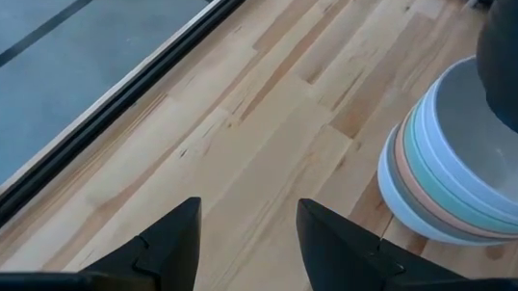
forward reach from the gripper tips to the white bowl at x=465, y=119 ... 15.6 cm
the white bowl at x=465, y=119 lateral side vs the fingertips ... right
